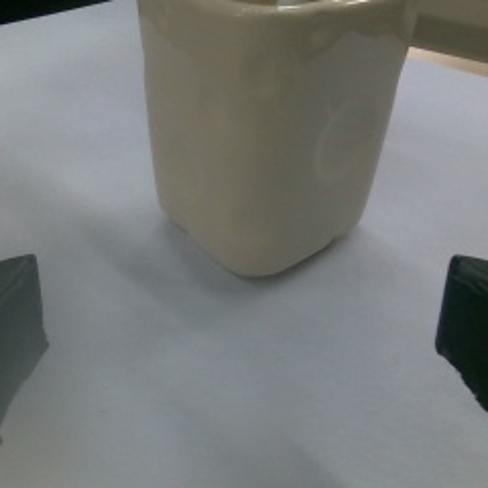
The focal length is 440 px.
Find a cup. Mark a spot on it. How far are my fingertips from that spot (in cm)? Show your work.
Where the fingertips would meet: at (233, 269), depth ≈ 11.2 cm
Cup: at (275, 123), depth ≈ 13.7 cm
Forward = object depth - fingertip depth = 13.7 - 11.2 = 2.5 cm
Right of the fingertips ≈ 1.5 cm
Down from the fingertips ≈ -4.4 cm
Total distance = √(forward² + right² + down²) = √(2.5² + 1.5² + (-4.4)²) = 5.3 cm
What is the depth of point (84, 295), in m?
0.188
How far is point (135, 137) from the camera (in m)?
0.295
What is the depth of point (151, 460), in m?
0.134
